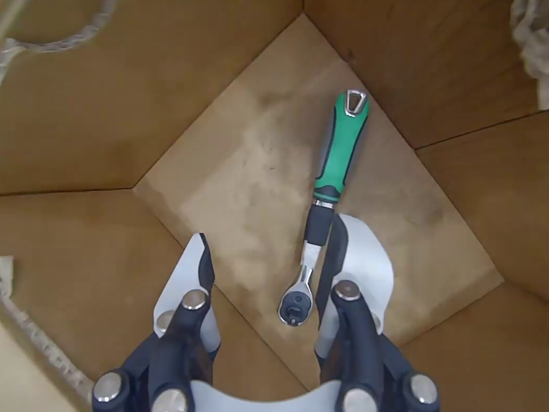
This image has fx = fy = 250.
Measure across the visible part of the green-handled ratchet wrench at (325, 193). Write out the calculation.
True span ≈ 20.5 cm
Endpoints: (288, 324), (356, 90)
Span in the image = √((356 − 288)² + (324 − 90)²) = 244 px
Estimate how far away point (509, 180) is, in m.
0.132
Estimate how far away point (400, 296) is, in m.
0.240
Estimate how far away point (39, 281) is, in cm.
13.4
